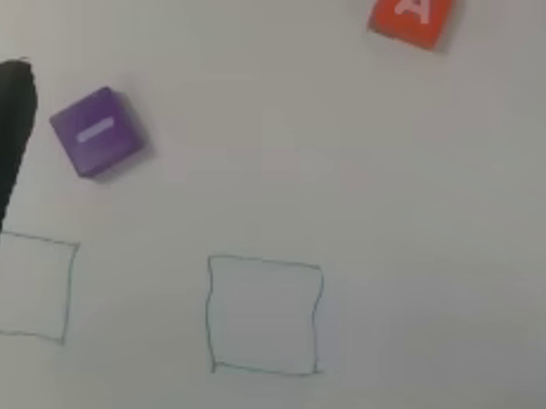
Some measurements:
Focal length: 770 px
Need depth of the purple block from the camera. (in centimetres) approx. 33.1 cm
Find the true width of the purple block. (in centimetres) approx. 3.1 cm
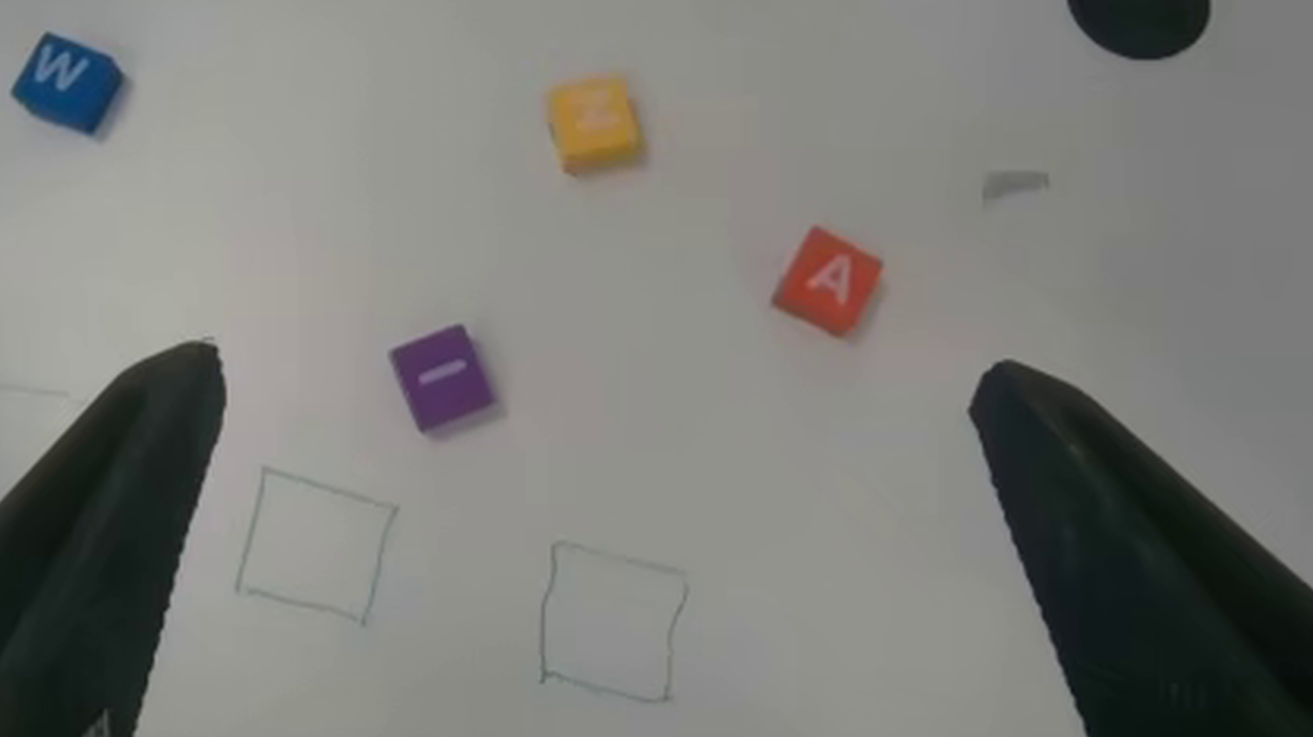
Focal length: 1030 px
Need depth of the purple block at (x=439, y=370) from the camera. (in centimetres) approx. 37.2 cm
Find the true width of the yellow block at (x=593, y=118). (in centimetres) approx. 3.3 cm
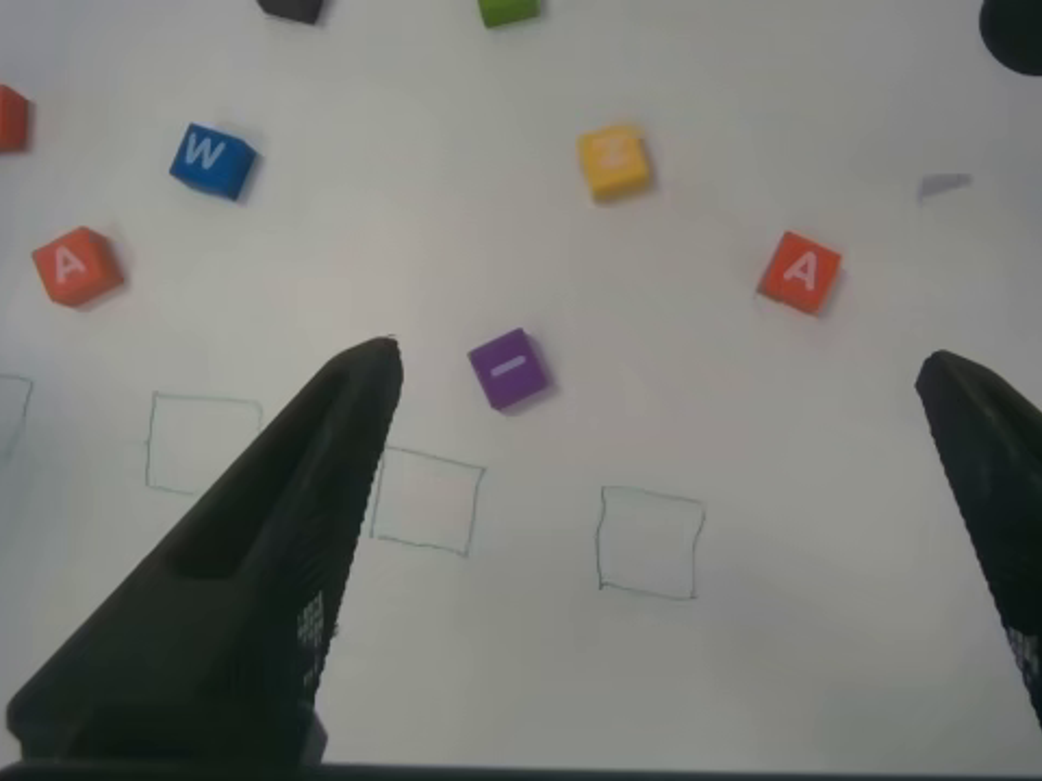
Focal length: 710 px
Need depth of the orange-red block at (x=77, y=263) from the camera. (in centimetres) approx. 35.2 cm
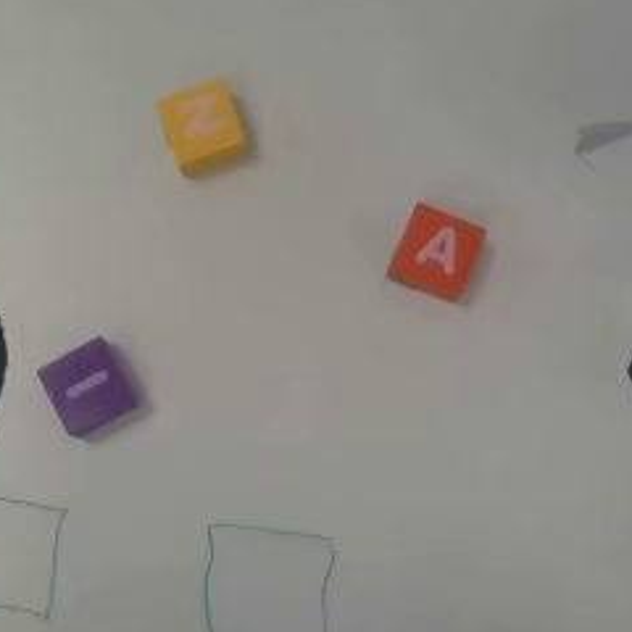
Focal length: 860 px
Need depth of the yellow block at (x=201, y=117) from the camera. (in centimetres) approx. 34.8 cm
